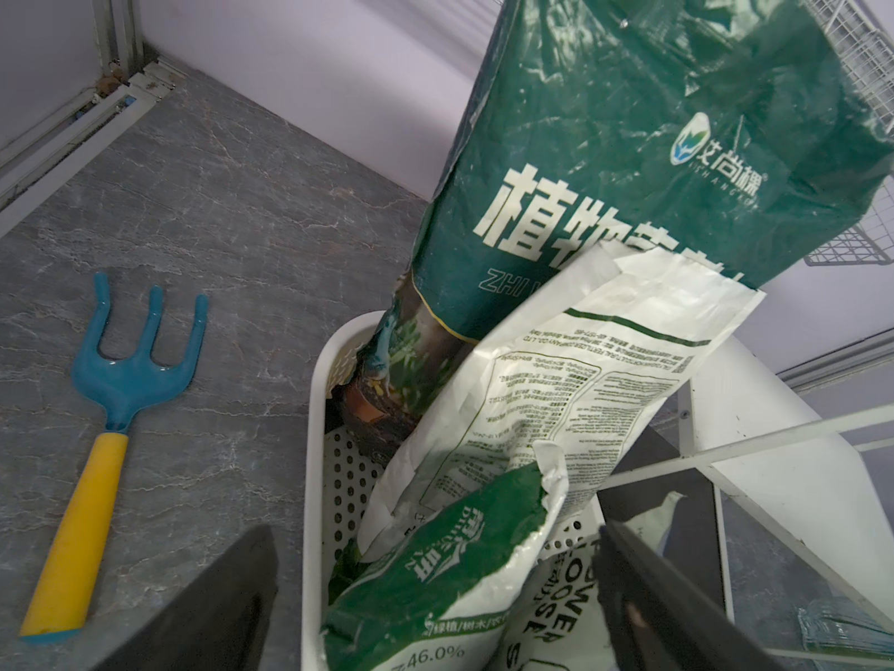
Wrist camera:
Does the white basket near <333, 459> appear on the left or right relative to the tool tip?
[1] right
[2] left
2

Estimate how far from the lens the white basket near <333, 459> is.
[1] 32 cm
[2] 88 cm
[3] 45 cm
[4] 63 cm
1

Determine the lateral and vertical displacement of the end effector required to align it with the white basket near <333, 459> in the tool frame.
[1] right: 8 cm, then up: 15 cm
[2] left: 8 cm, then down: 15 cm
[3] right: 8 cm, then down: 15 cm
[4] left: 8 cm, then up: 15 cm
2

